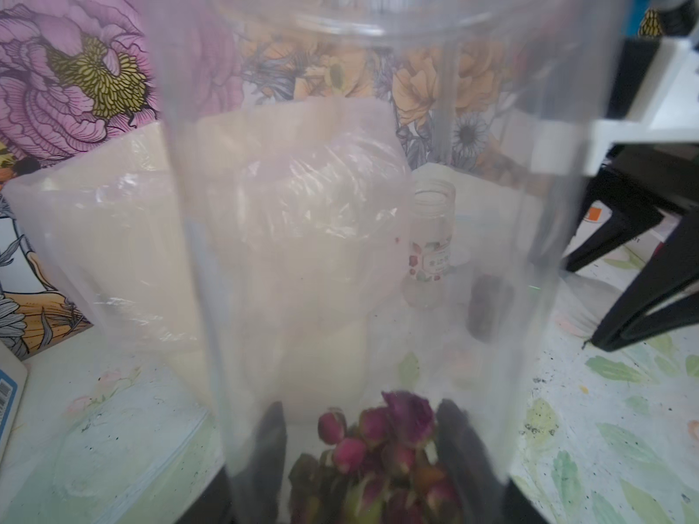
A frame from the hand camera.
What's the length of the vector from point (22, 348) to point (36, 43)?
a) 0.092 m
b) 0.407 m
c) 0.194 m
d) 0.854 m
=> b
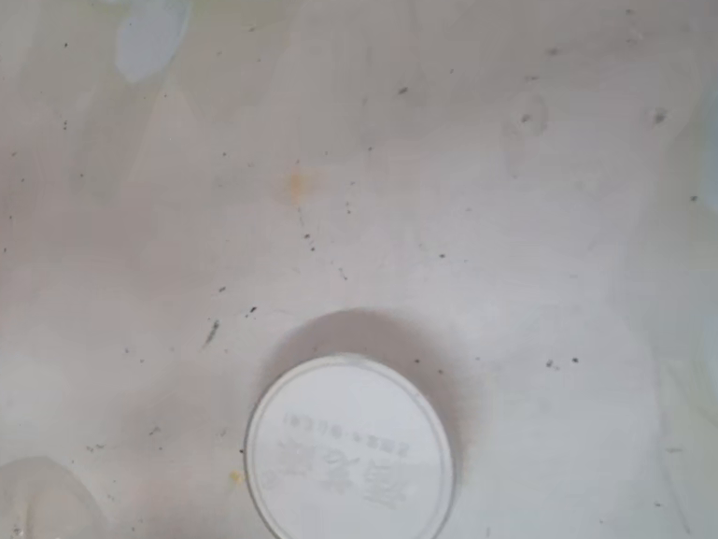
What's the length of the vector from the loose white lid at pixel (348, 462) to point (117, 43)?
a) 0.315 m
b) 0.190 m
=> b
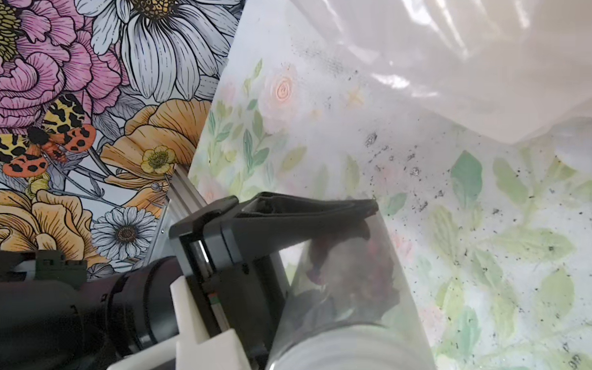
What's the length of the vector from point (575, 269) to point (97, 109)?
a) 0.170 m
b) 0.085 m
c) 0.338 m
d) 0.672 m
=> d
